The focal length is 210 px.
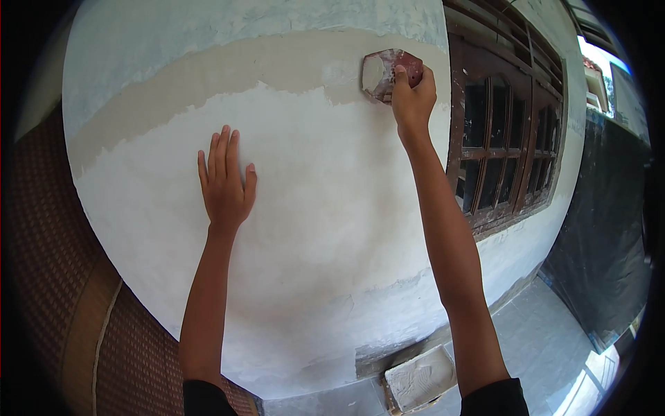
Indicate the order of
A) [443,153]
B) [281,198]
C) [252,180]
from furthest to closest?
[443,153] → [281,198] → [252,180]

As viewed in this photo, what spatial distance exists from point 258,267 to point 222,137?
27.9 cm

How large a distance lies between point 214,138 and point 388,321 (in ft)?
2.687

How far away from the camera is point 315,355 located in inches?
29.35

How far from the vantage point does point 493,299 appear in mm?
1091

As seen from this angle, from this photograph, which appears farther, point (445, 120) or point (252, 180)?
point (445, 120)

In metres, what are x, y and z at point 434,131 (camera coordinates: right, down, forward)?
(0.221, -0.177, 0.396)

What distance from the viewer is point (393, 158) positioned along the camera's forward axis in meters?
0.400

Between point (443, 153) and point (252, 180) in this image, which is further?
point (443, 153)

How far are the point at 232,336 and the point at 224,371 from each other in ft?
1.287

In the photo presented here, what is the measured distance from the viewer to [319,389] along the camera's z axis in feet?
3.488

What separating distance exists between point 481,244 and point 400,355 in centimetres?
85.6

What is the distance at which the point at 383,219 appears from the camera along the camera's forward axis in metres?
0.465

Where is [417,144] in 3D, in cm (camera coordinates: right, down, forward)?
(11.6, -9.4, 26.4)

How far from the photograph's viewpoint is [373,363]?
98.4 centimetres

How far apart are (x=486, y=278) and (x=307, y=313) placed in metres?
0.916

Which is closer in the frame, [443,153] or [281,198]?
[281,198]

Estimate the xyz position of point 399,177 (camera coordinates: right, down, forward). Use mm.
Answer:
(139, -75, 424)

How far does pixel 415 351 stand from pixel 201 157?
1.419m

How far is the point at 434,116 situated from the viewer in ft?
1.247

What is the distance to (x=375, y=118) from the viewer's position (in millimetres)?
354

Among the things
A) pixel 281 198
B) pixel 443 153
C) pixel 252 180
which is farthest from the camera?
pixel 443 153

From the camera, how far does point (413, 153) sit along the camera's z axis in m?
0.278
